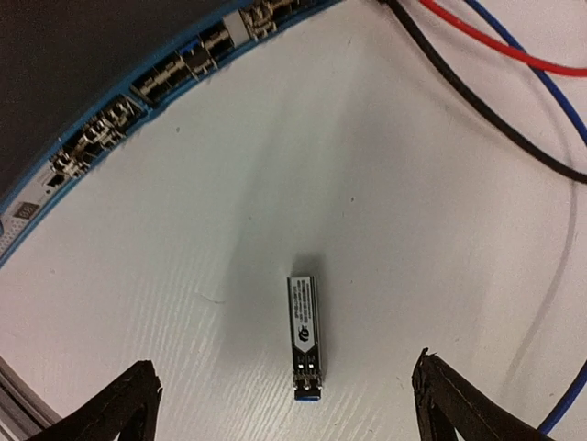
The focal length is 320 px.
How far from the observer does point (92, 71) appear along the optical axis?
0.132 m

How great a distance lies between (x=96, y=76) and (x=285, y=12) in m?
0.108

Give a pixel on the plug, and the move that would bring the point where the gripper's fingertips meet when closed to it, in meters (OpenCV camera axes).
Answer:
(305, 335), offset (0.009, 0.001, 0.047)

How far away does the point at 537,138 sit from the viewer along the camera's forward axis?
140 millimetres

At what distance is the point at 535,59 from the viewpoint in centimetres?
11.0

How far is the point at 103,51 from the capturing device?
0.133 m

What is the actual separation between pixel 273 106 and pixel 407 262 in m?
0.106

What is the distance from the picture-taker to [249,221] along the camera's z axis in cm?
15.7

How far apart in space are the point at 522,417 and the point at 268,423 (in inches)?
6.08

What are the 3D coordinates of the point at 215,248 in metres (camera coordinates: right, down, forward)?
(-0.037, 0.014, 0.158)

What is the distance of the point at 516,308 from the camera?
0.135m

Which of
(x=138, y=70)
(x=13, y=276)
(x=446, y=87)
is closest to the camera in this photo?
(x=138, y=70)

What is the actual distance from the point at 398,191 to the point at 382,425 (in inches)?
4.91

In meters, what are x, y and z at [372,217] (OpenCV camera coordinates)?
(0.042, -0.002, 0.149)

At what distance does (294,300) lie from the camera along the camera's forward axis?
0.145 metres

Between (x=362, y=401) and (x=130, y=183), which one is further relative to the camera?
(x=130, y=183)

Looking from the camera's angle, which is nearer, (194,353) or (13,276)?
(194,353)

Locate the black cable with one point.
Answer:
[478, 110]

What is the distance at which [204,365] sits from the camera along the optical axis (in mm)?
154
